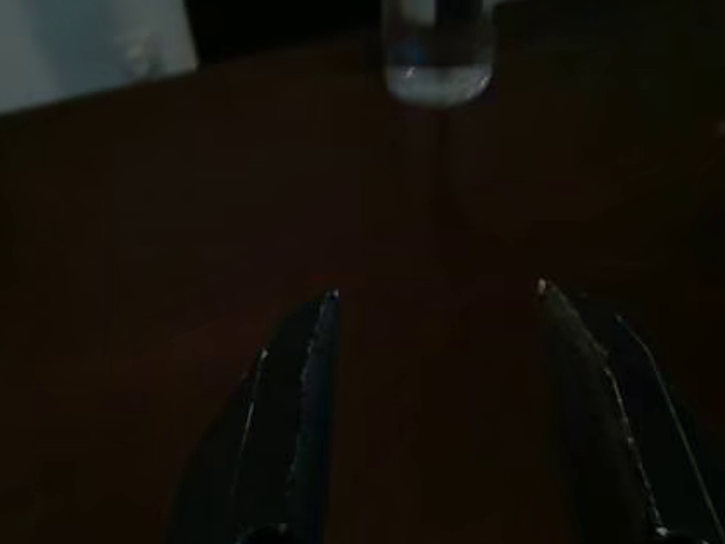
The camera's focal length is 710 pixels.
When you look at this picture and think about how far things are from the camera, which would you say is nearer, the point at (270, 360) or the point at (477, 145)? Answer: The point at (270, 360) and the point at (477, 145) differ in depth, and the closer of them is the point at (270, 360).
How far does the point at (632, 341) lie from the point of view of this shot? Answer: The scene depth at the point at (632, 341) is 8.8 cm.
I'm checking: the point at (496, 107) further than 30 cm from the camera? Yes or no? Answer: Yes
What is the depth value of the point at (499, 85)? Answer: The point at (499, 85) lies at roughly 47.8 cm from the camera.
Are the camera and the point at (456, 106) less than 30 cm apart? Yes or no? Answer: No
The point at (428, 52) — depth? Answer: From the viewpoint of this photo, the point at (428, 52) is 44.4 cm away.
